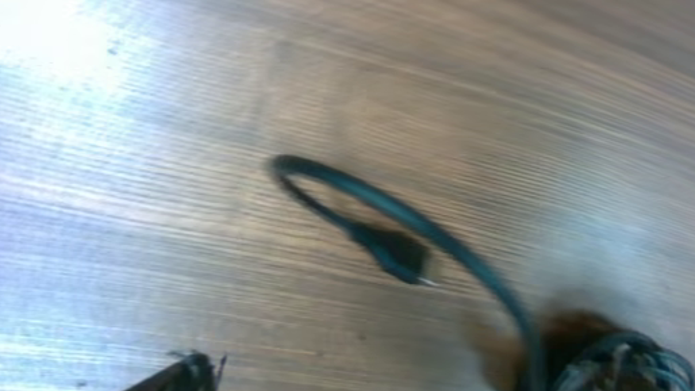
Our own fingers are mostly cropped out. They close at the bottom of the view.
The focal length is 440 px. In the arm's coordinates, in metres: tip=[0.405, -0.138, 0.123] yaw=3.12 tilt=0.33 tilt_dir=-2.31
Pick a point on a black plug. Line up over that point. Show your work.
Black plug: at (402, 253)
Going straight down, the gripper lands at: (350, 239)
Error right in the image ≈ 0.027 m
Error up in the image ≈ -0.008 m
Image right, in the arm's axes = (cos(yaw), sin(yaw)) = (cos(3.12), sin(3.12)) = (-1.000, 0.022)
Image up, in the arm's axes = (-sin(yaw), cos(yaw)) = (-0.022, -1.000)
Move = error right * image right + error up * image up = 0.027 * (-1.000, 0.022) + (-0.008) * (-0.022, -1.000) = (-0.027, 0.009) m
Goal = tip + move = (0.405, -0.138) + (-0.027, 0.009) = (0.378, -0.129) m
Length of the move = sqrt((-0.027)^2 + 0.009^2) = 0.028 m
Lined up before the move (within 0.02 m)? 0.028 >= 0.02, so no
